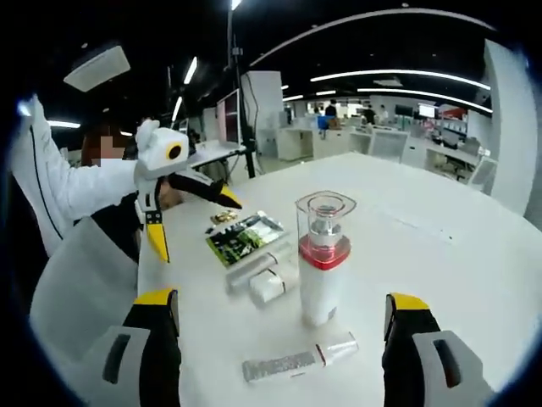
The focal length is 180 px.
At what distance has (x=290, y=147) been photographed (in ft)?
12.590

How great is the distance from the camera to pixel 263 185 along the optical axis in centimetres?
65.0

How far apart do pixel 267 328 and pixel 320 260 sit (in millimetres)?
140

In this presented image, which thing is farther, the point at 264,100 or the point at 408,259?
the point at 264,100

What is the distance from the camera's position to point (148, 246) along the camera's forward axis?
14.72 inches

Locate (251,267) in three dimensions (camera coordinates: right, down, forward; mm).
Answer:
(-47, 86, 264)

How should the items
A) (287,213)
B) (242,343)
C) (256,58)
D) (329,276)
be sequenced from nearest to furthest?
(329,276) < (242,343) < (287,213) < (256,58)

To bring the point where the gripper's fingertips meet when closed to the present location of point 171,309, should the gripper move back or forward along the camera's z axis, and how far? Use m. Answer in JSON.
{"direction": "back", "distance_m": 0.052}

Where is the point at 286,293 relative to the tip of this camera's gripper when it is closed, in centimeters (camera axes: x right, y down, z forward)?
(-0.4, 6.6, 11.8)

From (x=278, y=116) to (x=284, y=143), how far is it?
0.761 m

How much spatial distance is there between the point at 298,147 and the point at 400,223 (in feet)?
12.529

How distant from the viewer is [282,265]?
261 millimetres

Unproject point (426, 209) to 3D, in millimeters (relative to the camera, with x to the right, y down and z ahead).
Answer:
(420, -8, 395)

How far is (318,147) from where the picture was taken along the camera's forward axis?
9.591 feet

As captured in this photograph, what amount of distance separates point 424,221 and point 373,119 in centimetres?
548.5

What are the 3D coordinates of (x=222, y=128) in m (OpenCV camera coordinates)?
(-0.305, -0.427, 0.813)

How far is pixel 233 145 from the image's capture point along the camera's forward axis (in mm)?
717

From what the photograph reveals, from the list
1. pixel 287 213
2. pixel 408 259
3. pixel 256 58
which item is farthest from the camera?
pixel 256 58

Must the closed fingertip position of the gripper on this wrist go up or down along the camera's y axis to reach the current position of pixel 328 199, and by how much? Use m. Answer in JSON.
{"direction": "up", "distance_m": 0.065}

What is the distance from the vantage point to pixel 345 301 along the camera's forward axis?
0.722 ft

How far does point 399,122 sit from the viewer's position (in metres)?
3.953

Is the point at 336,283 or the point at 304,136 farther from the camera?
the point at 304,136

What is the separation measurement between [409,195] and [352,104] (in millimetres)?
5616

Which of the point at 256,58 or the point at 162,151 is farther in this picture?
the point at 256,58

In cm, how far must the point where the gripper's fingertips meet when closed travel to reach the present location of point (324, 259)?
2.9

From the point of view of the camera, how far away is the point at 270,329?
0.196 metres

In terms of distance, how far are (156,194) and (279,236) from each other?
0.821 feet
